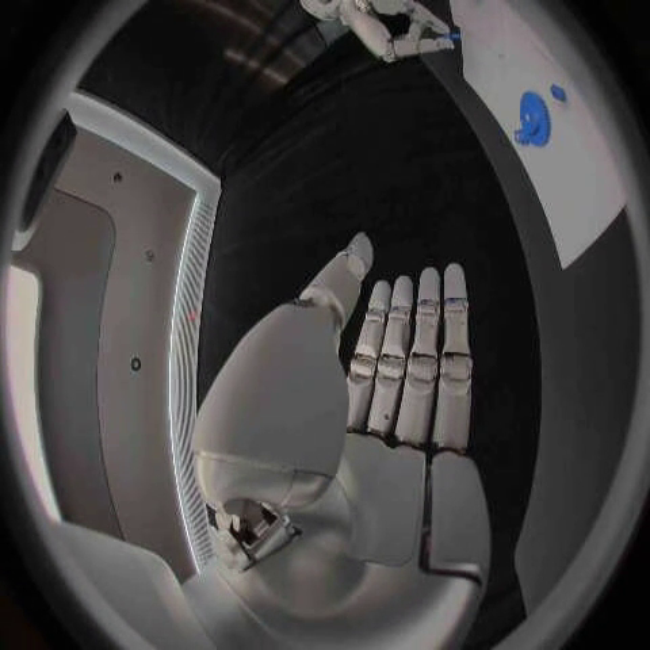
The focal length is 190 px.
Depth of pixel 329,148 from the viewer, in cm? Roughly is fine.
The depth is 75 centimeters.

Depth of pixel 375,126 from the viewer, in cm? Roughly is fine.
The depth is 63 centimeters.

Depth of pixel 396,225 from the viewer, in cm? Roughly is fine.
The depth is 57 centimeters.

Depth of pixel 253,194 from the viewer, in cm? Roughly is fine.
The depth is 101 centimeters.

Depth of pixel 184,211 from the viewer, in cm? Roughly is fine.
The depth is 106 centimeters.

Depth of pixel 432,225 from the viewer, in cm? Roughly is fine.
The depth is 50 centimeters.

